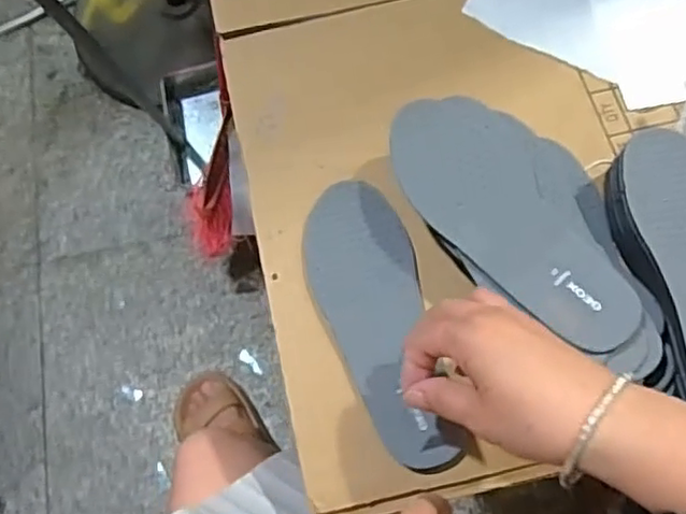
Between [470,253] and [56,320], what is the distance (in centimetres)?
84.7

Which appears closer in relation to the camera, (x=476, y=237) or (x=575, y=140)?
(x=476, y=237)

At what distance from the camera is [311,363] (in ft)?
1.476

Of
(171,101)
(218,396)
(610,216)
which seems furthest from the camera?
(171,101)

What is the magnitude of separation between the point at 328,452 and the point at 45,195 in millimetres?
913

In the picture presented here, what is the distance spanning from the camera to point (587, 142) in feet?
1.632

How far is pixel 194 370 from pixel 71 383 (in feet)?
0.615

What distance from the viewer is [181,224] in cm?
113.4

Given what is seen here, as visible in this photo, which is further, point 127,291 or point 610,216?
point 127,291

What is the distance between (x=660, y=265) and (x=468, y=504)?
0.651m

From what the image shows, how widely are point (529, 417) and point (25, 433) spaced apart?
0.922m

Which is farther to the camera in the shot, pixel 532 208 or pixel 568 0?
pixel 568 0

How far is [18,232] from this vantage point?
3.709 feet

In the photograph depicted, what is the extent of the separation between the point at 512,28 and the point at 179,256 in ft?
2.396

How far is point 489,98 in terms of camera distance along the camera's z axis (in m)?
0.504

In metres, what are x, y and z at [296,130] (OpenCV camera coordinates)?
(-0.035, -0.095, 0.509)

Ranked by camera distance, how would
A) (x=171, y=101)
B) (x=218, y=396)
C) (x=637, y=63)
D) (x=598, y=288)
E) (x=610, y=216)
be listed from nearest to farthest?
(x=598, y=288) < (x=610, y=216) < (x=637, y=63) < (x=218, y=396) < (x=171, y=101)

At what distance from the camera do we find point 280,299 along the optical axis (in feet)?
1.524

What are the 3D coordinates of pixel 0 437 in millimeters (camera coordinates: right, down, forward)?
(-513, 270, 1009)

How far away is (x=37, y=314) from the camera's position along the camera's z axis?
1076 millimetres

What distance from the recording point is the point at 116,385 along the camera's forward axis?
1.031 meters

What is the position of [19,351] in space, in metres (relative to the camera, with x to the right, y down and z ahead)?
(-0.506, 0.147, 1.056)

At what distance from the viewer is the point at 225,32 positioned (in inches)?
21.64
